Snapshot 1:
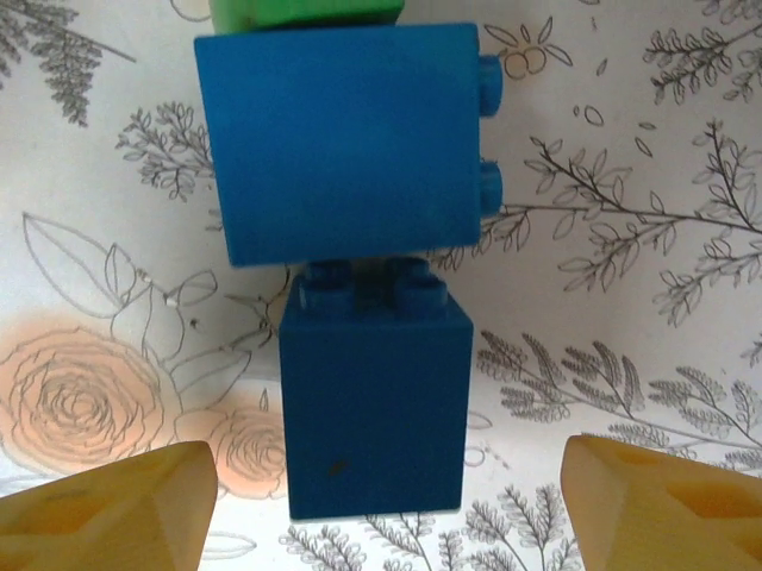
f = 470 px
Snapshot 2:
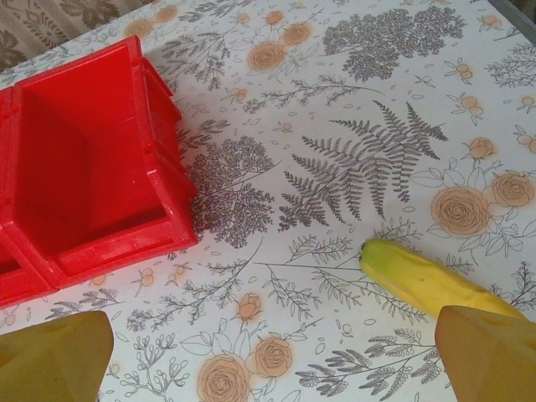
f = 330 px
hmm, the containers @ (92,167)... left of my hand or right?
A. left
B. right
A

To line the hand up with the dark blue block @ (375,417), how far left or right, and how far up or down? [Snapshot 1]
0.003 m to the left, 0.018 m up.

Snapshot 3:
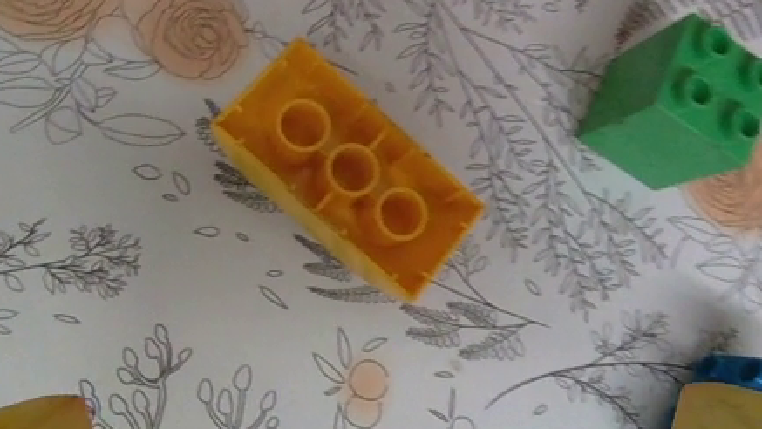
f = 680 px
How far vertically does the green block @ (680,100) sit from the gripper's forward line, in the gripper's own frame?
0.014 m up.

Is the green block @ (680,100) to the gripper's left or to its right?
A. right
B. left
A

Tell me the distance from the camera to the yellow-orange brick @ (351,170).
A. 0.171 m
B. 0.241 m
A

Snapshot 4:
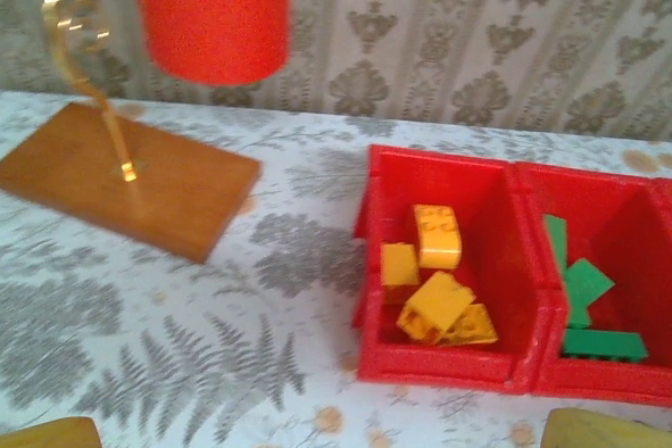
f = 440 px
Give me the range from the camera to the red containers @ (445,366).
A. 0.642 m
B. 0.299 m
B

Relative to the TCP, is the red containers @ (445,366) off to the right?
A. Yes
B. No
A

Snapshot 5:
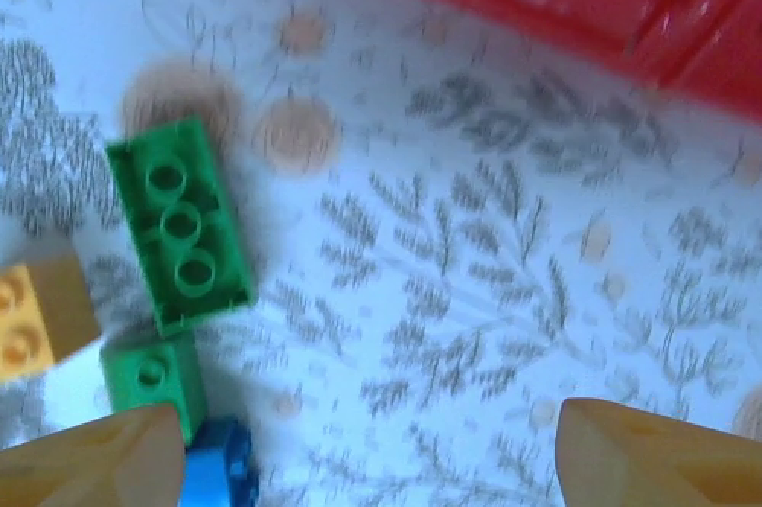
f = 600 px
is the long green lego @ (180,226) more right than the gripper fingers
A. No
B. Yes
A

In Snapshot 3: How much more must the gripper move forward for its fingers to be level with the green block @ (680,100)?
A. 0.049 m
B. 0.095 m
B

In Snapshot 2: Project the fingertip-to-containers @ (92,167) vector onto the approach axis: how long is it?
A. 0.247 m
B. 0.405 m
A

